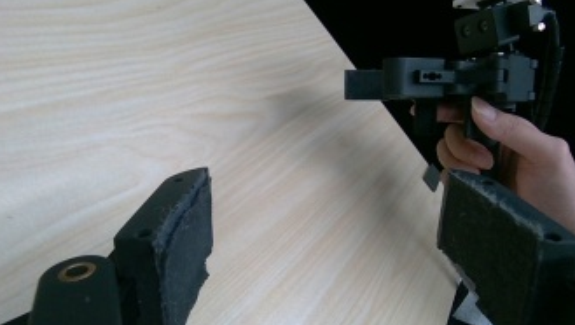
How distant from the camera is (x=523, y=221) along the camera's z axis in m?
0.072

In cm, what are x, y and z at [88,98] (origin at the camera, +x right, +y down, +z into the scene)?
(-11.3, -3.6, 21.8)

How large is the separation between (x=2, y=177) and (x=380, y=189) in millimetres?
294

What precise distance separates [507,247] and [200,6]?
32.6cm

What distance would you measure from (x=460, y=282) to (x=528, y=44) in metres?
0.229

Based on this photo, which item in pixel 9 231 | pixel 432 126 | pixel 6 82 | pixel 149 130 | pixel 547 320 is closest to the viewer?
pixel 547 320

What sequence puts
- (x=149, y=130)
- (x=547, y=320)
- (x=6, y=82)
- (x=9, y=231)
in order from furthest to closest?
(x=149, y=130) > (x=6, y=82) > (x=9, y=231) > (x=547, y=320)

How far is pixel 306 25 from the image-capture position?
1.491 ft

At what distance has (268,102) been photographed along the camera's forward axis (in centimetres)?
32.5

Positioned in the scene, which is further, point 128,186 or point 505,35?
point 505,35

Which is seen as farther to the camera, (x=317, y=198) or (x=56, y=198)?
(x=317, y=198)

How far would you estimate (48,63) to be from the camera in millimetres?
213

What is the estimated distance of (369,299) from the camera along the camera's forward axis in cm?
28.0

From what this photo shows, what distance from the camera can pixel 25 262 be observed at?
0.522ft

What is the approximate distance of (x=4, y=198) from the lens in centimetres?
16.6

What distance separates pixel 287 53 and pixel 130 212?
0.250 meters

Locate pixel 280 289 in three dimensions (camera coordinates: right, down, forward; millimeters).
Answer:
(-4, 79, 233)

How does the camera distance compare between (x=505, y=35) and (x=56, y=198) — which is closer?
(x=56, y=198)

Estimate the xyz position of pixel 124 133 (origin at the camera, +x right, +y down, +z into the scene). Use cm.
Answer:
(-9.4, -1.7, 22.1)

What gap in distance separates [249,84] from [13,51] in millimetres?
163

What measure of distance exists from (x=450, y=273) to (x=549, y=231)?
337 mm

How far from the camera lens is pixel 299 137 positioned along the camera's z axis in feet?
1.077

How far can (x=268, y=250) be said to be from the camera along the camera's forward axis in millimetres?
243
